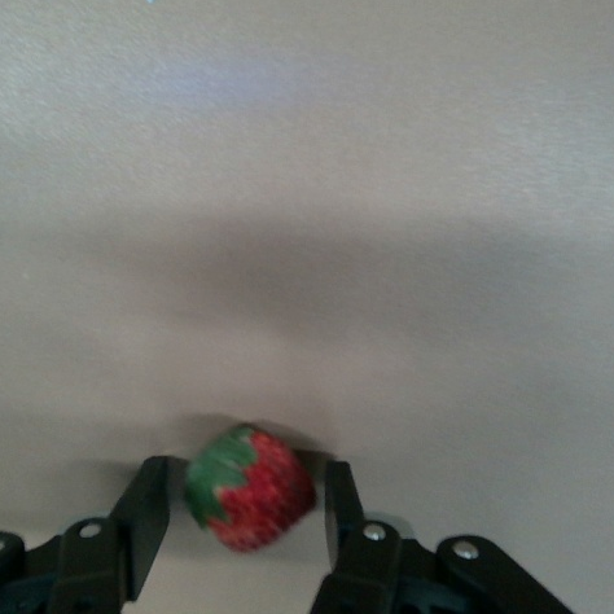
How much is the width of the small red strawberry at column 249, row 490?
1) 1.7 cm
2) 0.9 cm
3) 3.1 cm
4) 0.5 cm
3
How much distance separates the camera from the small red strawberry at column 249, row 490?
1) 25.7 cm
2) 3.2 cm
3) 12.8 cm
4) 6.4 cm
3
